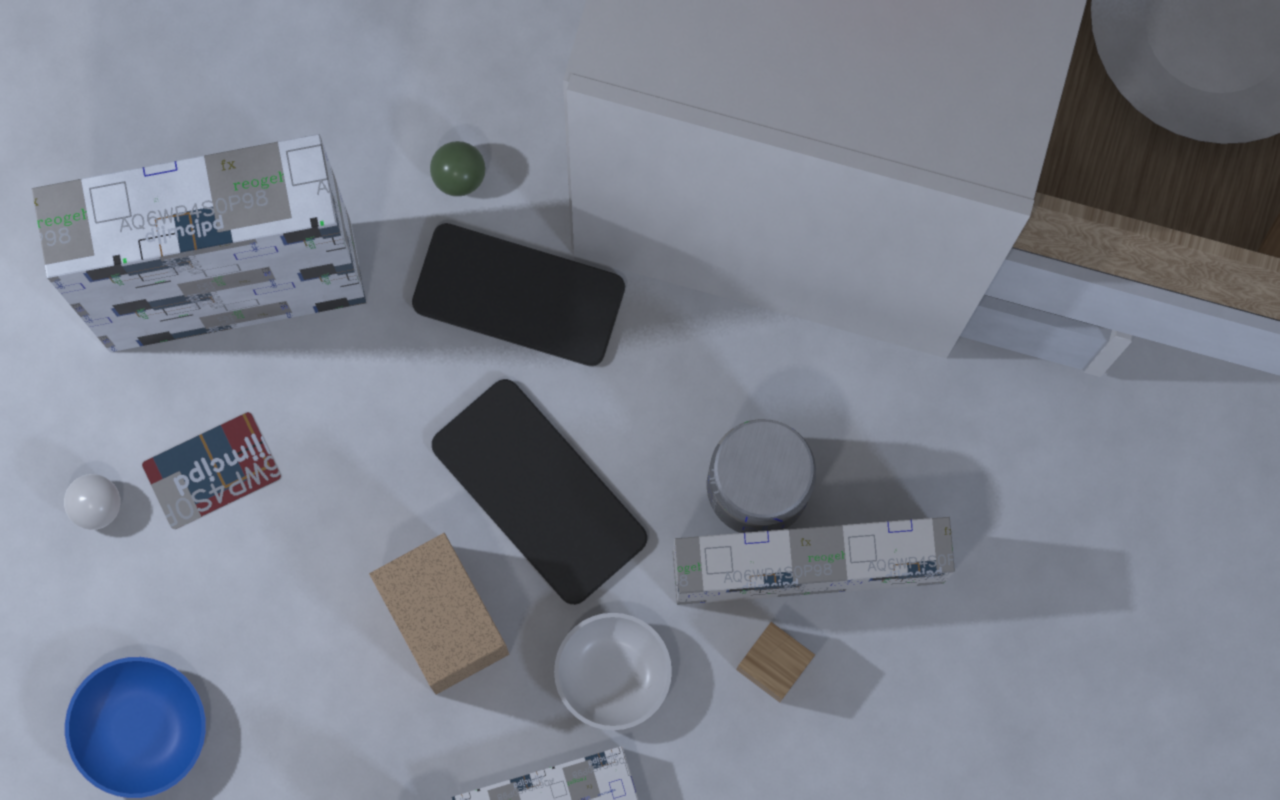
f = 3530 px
The spot at pixel (1091, 311) appears at a camera distance of 2.32 m.
From the look of it, the spot at pixel (519, 347) is 2.53 m from the camera.
The camera's distance to the spot at pixel (995, 339) comes out to 2.50 m.
The camera is separated from the spot at pixel (511, 191) by 2.55 m.
The distance between the lens and the phone seen at (539, 491) is 2.50 m.
